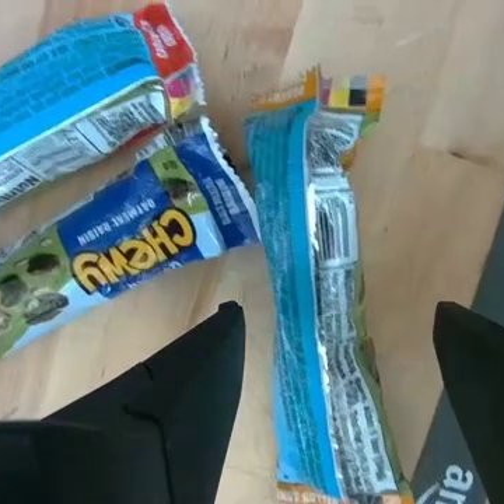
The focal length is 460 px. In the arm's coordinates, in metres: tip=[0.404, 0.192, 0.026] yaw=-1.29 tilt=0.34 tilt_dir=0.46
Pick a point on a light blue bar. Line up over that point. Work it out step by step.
Light blue bar: pixel (317, 294)
Spot straight below the gripper: (350, 318)
Gap right in the image ≈ -0.008 m
Gap up in the image ≈ 0.007 m
Image right, in the arm's axes = (cos(yaw), sin(yaw)) = (cos(-1.29), sin(-1.29)) = (0.277, -0.961)
Image up, in the arm's axes = (-sin(yaw), cos(yaw)) = (0.961, 0.277)
Move = gap right × image right + gap up × image up = -0.008 × (0.277, -0.961) + 0.007 × (0.961, 0.277) = (0.005, 0.010) m
New position = tip + move = (0.404, 0.192) + (0.005, 0.010) = (0.409, 0.202) m
Length of the move = √(0.005² + 0.010²) = 0.011 m
Lined up already (within 0.02 m)? 0.011 < 0.02, so yes
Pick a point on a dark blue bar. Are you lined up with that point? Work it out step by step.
Dark blue bar: pixel (44, 287)
Spot straight below the gripper: (350, 318)
Gap right in the image ≈ -0.081 m
Gap up in the image ≈ 0.008 m
Image right, in the arm's axes = (cos(yaw), sin(yaw)) = (cos(-1.29), sin(-1.29)) = (0.277, -0.961)
Image up, in the arm's axes = (-sin(yaw), cos(yaw)) = (0.961, 0.277)
Move = gap right × image right + gap up × image up = -0.081 × (0.277, -0.961) + 0.008 × (0.961, 0.277) = (-0.015, 0.080) m
New position = tip + move = (0.404, 0.192) + (-0.015, 0.080) = (0.389, 0.272) m
Length of the move = √((-0.015)² + 0.080²) = 0.081 m
Lined up (within 0.02 m)? 0.081 ≥ 0.02, so no
